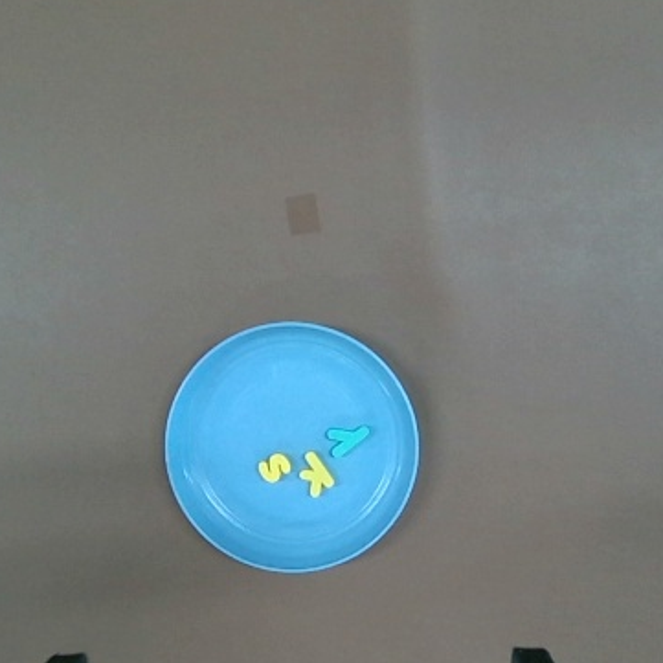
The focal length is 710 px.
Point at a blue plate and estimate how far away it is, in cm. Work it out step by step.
Location: (292, 443)
Endpoints: (166, 448), (417, 448)
Size in pixels = 417 - 166 = 251 px
True size ≈ 19.7 cm
Distance from the camera = focal length × true size / size in pixels = 710 × 19.7 / 251 = 55.7 cm
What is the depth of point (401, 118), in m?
0.552
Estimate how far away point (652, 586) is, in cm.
58.8
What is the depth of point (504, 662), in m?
0.595
